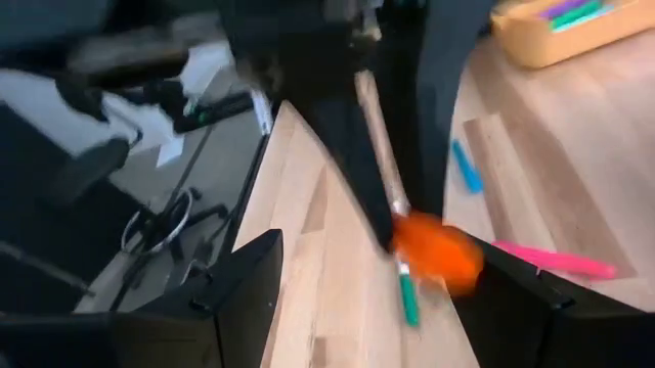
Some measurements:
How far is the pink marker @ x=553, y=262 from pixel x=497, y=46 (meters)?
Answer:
Roughly 0.372 m.
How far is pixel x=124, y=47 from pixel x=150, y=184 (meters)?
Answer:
Roughly 2.920 m.
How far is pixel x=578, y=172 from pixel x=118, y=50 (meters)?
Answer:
Roughly 0.374 m.
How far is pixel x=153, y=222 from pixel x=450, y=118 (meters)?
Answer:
Roughly 2.331 m.
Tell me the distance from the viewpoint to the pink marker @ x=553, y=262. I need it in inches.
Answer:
Roughly 10.6 in.
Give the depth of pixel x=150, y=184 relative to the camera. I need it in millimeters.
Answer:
Roughly 2644 mm.
